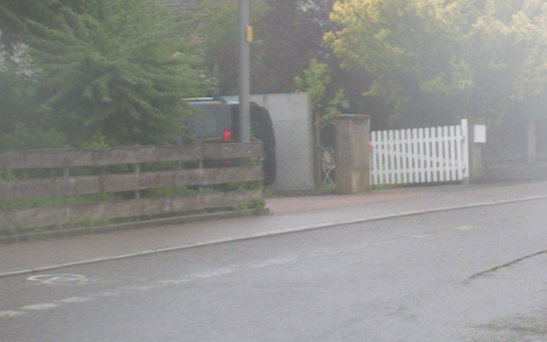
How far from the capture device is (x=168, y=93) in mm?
28881

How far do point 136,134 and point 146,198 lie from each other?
1.59 meters

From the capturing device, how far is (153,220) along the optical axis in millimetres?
27322

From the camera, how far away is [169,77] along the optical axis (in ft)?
94.0

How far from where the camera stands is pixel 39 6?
30.0 meters

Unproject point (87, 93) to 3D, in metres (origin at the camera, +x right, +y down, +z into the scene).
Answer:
(-2.21, -0.92, 29.21)

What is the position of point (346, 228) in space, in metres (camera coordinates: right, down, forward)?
(0.84, 0.66, 28.14)

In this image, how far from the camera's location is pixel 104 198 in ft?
87.9

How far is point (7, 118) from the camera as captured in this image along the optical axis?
2860cm

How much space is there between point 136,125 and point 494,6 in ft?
55.3

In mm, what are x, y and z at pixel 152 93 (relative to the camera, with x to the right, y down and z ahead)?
(-1419, -904, 28727)

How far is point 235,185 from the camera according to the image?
31650mm

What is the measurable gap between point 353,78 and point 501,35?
13354 millimetres

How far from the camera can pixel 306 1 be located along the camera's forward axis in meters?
56.5

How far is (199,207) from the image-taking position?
29.1 meters
